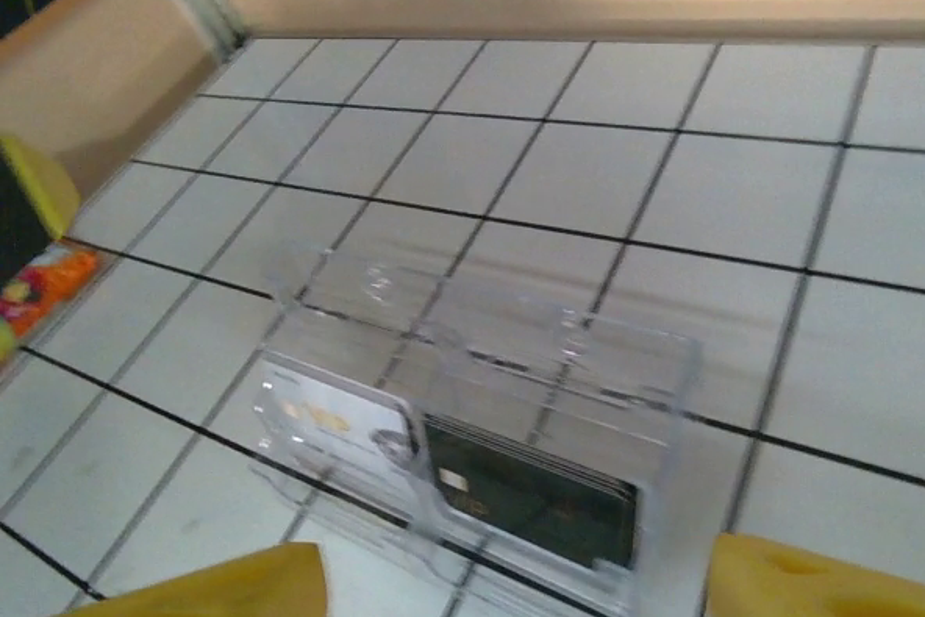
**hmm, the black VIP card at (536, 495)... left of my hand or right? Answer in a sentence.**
Horizontally, the black VIP card at (536, 495) is offset from the gripper to the right.

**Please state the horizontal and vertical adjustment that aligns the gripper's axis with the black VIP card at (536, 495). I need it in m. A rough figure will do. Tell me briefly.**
Move the gripper 0.01 meters right and 0.08 meters down.

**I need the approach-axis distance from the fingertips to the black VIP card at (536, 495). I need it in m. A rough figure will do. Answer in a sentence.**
The approach depth from the fingertips to the black VIP card at (536, 495) is about 0.11 meters.

